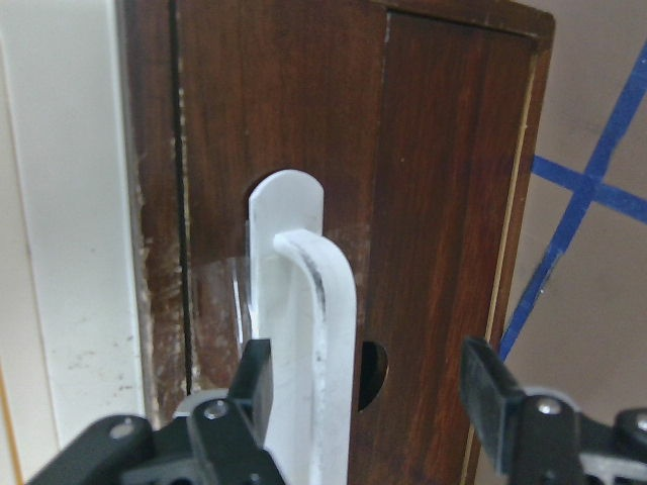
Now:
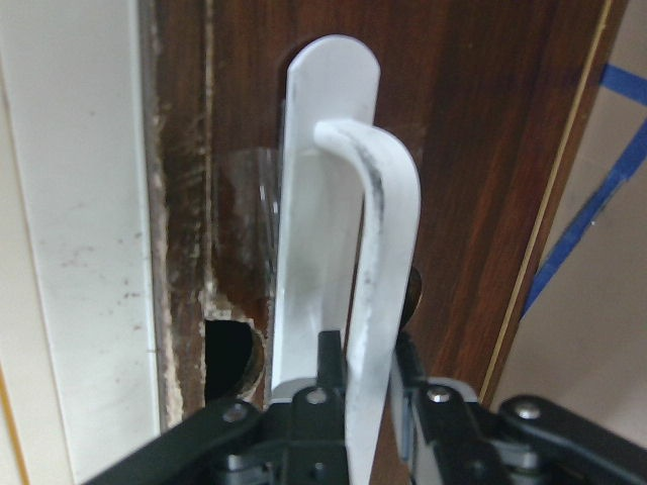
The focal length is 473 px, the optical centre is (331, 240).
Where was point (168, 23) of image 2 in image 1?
[148, 182]
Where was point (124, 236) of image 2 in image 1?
[119, 341]
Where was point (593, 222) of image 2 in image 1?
[542, 291]
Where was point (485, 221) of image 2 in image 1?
[441, 297]
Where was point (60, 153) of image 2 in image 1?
[68, 282]
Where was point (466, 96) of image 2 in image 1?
[405, 198]
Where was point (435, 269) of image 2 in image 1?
[398, 343]
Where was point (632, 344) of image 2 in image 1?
[590, 401]
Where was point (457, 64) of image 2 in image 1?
[392, 175]
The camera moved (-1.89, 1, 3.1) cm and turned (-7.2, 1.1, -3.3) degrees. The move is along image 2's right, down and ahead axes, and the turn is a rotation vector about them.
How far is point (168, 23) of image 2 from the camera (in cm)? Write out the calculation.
In image 1: (148, 182)
Lens distortion: small
Corrected for the turn = (148, 182) rotated by (7.2, -1.1, 3.3) degrees = (138, 109)
Disparity in y = 109 - 23 = 86 px
Pixels from centre = 109 - 240 = -131 px
Depth = (focal length * move down - pixels from centre * move ahead) / disparity = (473 * 1 - (-131) * 3.1) / 86 = (473 - (-406.1)) / 86 = 879.1 / 86 = 10.2 cm
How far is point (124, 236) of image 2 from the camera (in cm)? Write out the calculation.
In image 1: (119, 341)
Lens distortion: small
Corrected for the turn = (119, 341) rotated by (7.2, -1.1, 3.3) degrees = (108, 268)
Disparity in y = 268 - 236 = 32 px
Pixels from centre = 268 - 240 = 28 px
Depth = (focal length * move down - pixels from centre * move ahead) / disparity = (473 * 1 - 28 * 3.1) / 32 = (473 - 86.8) / 32 = 386.2 / 32 = 12.1 cm
